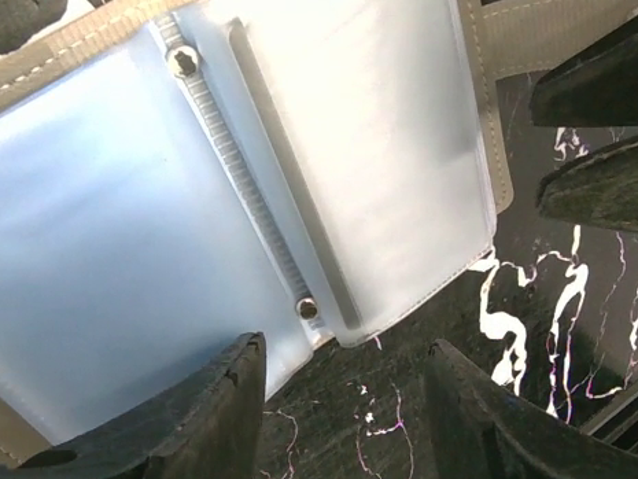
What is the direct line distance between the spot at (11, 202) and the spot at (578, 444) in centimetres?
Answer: 10.4 centimetres
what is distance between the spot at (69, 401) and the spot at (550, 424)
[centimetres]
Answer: 9.8 centimetres
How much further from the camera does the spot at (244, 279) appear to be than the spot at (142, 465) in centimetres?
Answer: 7.5 centimetres
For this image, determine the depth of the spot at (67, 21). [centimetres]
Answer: 11.6 centimetres
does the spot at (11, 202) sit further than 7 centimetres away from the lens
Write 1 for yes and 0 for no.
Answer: 1
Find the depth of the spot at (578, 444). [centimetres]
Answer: 7.9 centimetres
